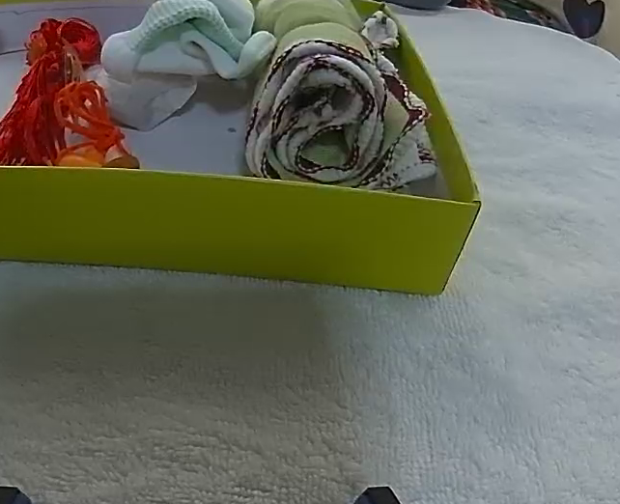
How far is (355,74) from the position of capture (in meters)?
0.157

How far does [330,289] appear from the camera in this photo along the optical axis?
16.4 cm

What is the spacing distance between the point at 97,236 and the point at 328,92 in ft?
0.245

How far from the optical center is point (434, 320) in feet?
0.535

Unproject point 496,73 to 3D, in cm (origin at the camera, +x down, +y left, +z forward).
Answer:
(-9.4, -10.0, 29.2)

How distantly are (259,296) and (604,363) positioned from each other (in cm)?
10.6

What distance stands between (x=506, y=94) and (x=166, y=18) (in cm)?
17.3

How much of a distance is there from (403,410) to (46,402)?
86mm

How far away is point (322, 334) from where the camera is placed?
0.500 feet

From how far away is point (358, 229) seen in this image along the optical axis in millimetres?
149

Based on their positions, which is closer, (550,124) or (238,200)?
(238,200)

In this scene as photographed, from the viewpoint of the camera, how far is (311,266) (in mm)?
158

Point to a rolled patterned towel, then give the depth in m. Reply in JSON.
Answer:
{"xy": [326, 115], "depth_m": 0.167}

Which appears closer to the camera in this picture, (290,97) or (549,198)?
(290,97)

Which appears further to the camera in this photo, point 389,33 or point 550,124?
point 550,124

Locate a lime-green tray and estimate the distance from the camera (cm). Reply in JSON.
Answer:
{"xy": [47, 227], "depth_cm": 14.4}

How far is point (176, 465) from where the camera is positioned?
12.0 centimetres

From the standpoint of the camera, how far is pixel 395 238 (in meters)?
0.151

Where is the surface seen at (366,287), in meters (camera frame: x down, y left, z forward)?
(0.009, -0.016, 0.165)
